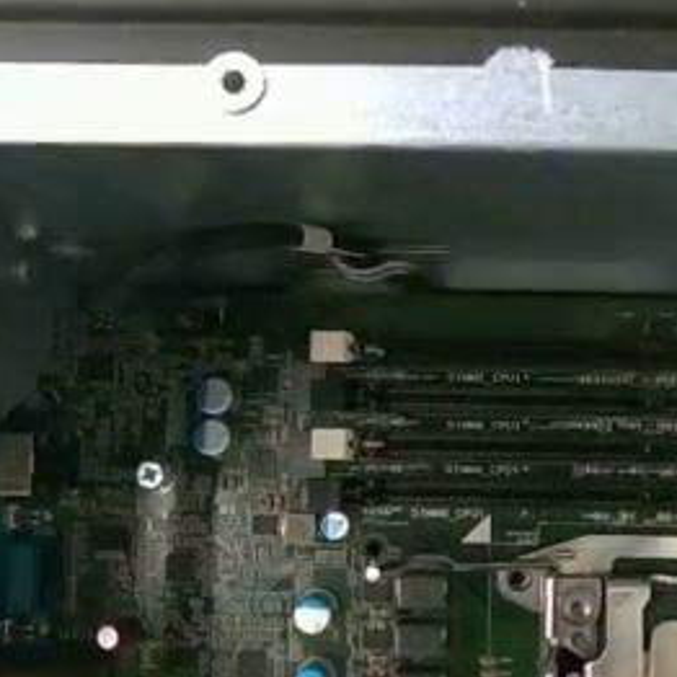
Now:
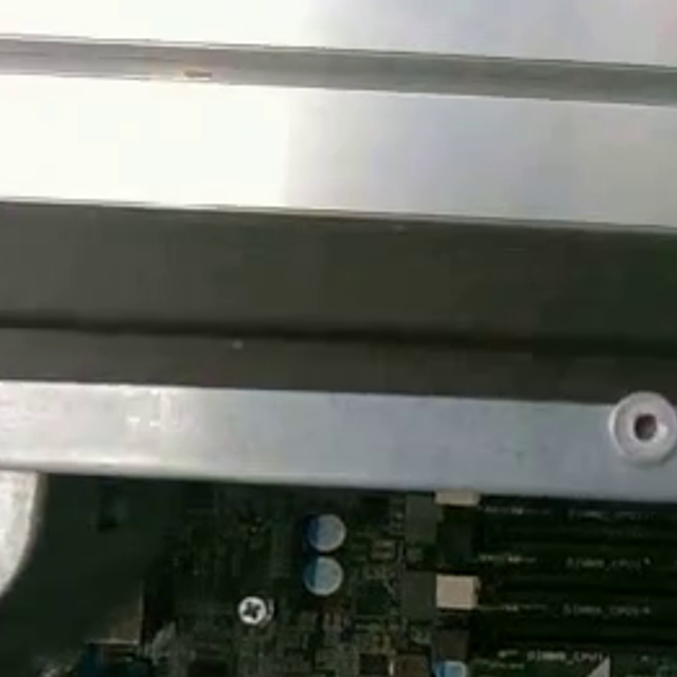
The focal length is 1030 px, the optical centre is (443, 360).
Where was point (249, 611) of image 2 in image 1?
[147, 475]
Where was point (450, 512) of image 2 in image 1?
[331, 372]
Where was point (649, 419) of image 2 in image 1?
[237, 75]
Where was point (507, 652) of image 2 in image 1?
[391, 509]
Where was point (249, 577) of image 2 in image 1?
[148, 445]
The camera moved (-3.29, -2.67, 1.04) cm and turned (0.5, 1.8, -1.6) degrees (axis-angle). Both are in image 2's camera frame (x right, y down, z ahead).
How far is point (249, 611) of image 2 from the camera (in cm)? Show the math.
In image 1: (147, 475)
Lens distortion: small
With the camera's turn undone = (147, 475) rotated by (-0.5, -1.8, 1.6) degrees = (108, 476)
Shift in x = 108 - 249 = -141 px
Pixels from centre = 108 - 443 = -335 px
Depth = (focal length * move right - pixels from centre * move ahead) / shift = (1030 * (-3.29) - (-335) * 1.04) / (-141) = (-3388.7 - (-348.4)) / (-141) = -3040.3 / (-141) = 21.6 cm
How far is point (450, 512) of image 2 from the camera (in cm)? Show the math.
In image 1: (331, 372)
Lens distortion: small
With the camera's turn undone = (331, 372) rotated by (-0.5, -1.8, 1.6) degrees = (298, 377)
Shift in x = 298 - 450 = -152 px
Pixels from centre = 298 - 443 = -145 px
Depth = (focal length * move right - pixels from centre * move ahead) / shift = (1030 * (-3.29) - (-145) * 1.04) / (-152) = (-3388.7 - (-150.8)) / (-152) = -3237.9 / (-152) = 21.3 cm
